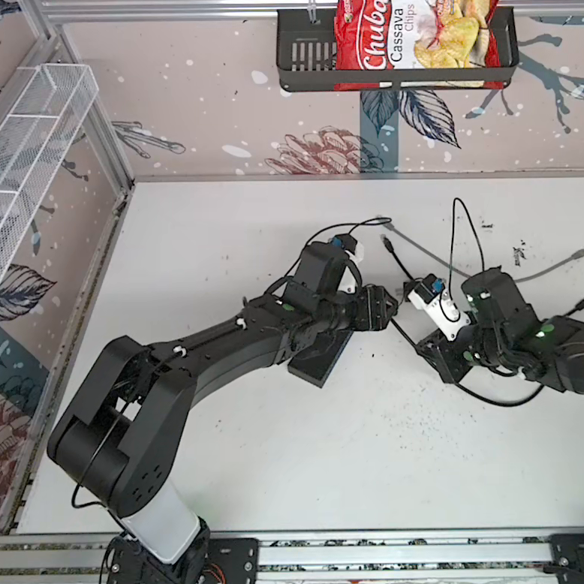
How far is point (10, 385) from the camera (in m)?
0.881
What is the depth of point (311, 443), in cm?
86.0
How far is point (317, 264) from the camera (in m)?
0.711
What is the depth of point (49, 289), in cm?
100.3
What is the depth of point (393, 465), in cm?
84.8
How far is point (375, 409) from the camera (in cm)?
89.6
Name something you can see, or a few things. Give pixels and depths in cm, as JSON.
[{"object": "aluminium base rail", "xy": [486, 567], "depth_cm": 75.4}]
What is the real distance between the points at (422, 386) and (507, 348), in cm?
28.2
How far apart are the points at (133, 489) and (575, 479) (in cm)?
66.0
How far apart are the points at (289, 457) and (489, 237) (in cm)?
59.0
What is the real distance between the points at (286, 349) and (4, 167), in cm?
52.9
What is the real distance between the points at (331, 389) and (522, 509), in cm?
34.0
